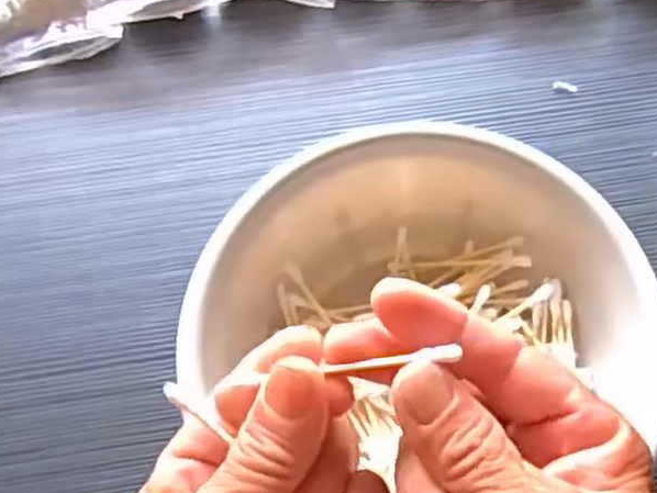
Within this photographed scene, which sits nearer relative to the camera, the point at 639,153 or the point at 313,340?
the point at 313,340

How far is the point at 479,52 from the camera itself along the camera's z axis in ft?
1.53

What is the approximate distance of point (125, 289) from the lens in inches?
17.71

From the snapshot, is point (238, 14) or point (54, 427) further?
point (238, 14)

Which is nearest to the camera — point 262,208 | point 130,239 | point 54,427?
point 262,208

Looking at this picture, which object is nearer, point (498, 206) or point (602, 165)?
point (498, 206)

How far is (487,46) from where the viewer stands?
1.536ft

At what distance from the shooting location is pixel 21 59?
0.45m

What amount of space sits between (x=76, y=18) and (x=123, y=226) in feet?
0.38

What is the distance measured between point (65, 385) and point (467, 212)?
0.22 metres

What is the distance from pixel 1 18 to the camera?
0.45m

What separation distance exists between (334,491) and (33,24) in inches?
12.79

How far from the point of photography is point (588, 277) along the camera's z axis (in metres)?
0.36

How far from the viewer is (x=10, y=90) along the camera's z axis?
1.542 feet

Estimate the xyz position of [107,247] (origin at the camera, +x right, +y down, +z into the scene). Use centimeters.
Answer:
(-12.1, 0.0, 45.8)

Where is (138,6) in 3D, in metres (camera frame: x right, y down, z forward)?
(-0.102, -0.131, 0.446)

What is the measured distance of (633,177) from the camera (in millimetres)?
423

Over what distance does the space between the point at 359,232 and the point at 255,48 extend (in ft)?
0.50

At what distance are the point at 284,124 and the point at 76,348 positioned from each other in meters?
0.17

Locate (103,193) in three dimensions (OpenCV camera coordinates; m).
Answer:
(-0.125, -0.030, 0.465)

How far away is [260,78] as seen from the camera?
1.587 feet

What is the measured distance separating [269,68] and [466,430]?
308 mm

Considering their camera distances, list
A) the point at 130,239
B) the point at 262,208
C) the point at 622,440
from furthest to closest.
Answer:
the point at 130,239 → the point at 262,208 → the point at 622,440
